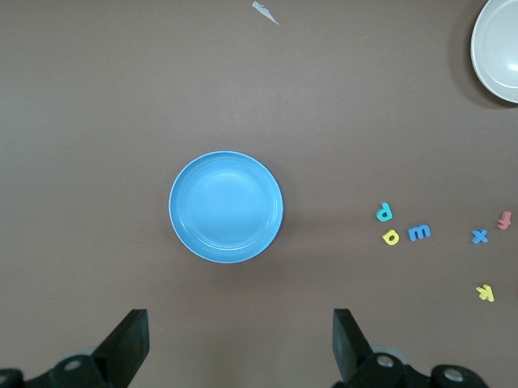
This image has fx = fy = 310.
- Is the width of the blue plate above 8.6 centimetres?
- Yep.
